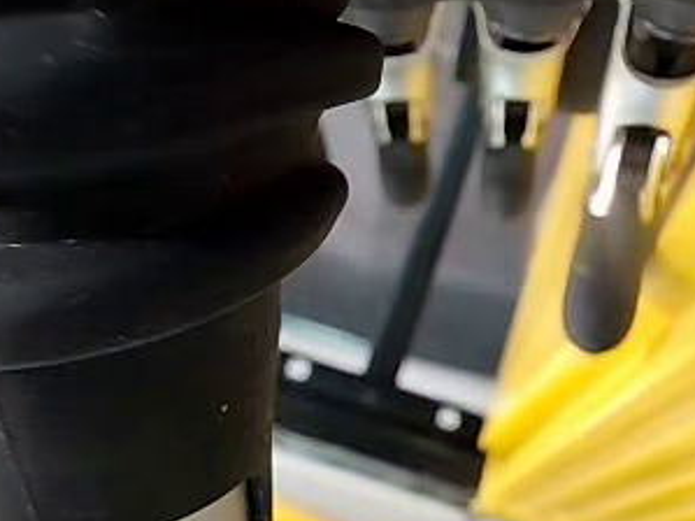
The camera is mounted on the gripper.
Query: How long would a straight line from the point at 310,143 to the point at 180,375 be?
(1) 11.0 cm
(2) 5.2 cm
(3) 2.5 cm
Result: 3
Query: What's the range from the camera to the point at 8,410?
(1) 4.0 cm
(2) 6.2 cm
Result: 2
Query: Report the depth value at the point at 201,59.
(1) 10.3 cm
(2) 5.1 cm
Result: 2
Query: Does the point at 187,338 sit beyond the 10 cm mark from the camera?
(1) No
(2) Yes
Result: 1
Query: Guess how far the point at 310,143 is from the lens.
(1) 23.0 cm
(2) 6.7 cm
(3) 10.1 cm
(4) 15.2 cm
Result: 2
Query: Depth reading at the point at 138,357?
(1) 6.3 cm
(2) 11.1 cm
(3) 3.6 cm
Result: 1
